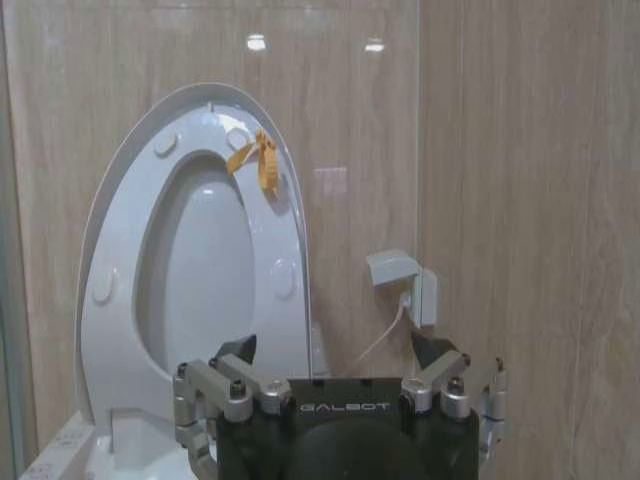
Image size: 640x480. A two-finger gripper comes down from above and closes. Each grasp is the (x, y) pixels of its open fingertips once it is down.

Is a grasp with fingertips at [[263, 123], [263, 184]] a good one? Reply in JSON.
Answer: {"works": false, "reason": "finger_hits_object"}

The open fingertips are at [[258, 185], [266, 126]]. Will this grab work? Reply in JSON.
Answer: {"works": false, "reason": "slips"}

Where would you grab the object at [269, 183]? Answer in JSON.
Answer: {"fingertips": [[247, 174], [288, 153]]}

